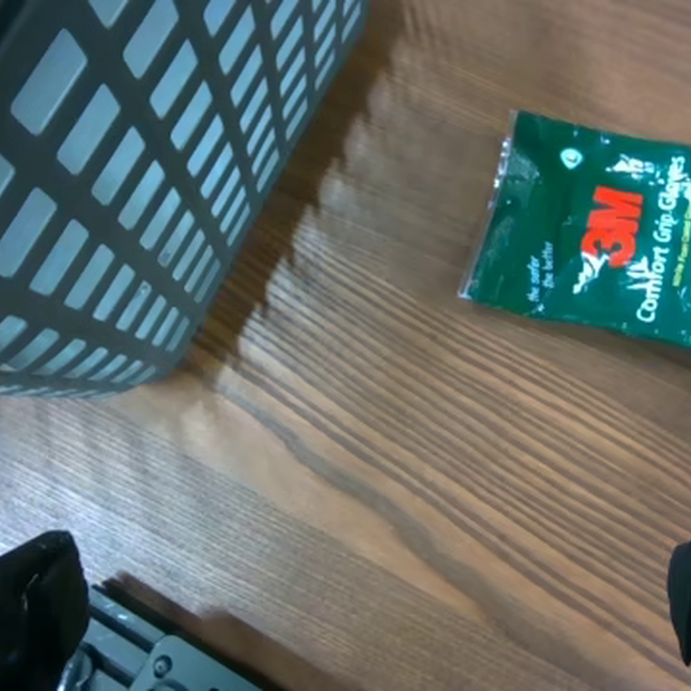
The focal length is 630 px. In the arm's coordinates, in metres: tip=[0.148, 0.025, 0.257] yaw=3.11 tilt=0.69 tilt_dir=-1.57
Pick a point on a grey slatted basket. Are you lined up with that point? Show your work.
Grey slatted basket: pixel (8, 269)
Where the gripper would land, going straight down: (395, 516)
Offset right in the image ~ -0.110 m
Offset up in the image ~ 0.073 m
Image right, in the arm's axes = (cos(yaw), sin(yaw)) = (cos(3.11), sin(3.11)) = (-1.000, 0.032)
Image up, in the arm's axes = (-sin(yaw), cos(yaw)) = (-0.032, -1.000)
Move = offset right * image right + offset up * image up = -0.110 * (-1.000, 0.032) + 0.073 * (-0.032, -1.000) = (0.108, -0.077) m
New position = tip + move = (0.148, 0.025) + (0.108, -0.077) = (0.256, -0.052) m
Length of the move = sqrt(0.108**2 + (-0.077)**2) = 0.133 m
Lined up (within 0.02 m)? 0.133 >= 0.02, so no
